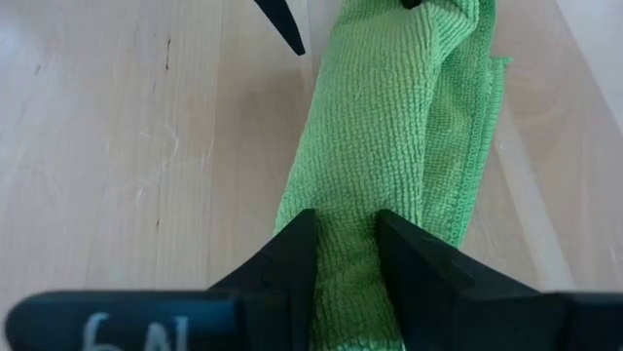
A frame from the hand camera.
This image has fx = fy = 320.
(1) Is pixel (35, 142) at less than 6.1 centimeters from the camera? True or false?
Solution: false
